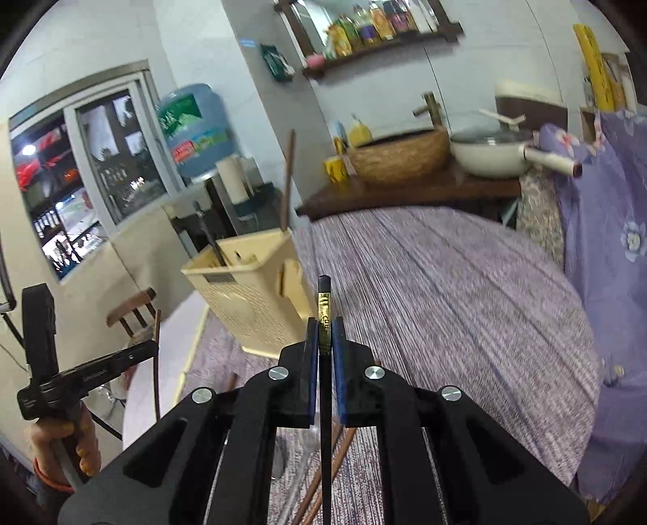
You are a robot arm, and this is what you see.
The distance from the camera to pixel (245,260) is 31.8 centimeters.
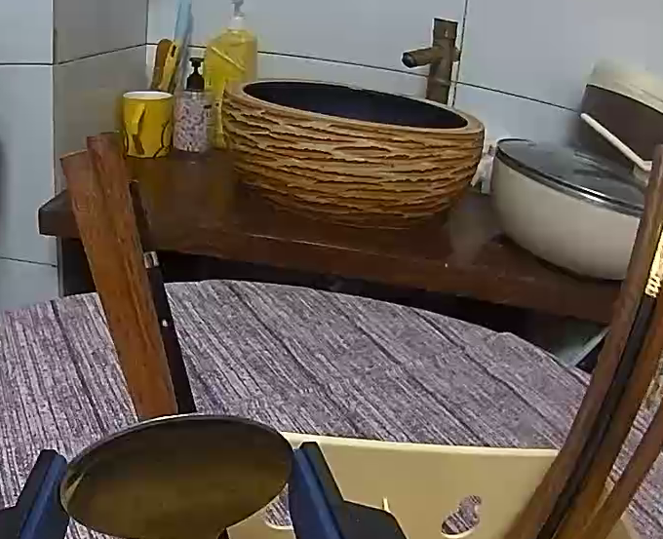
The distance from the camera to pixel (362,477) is 17.4 centimeters.
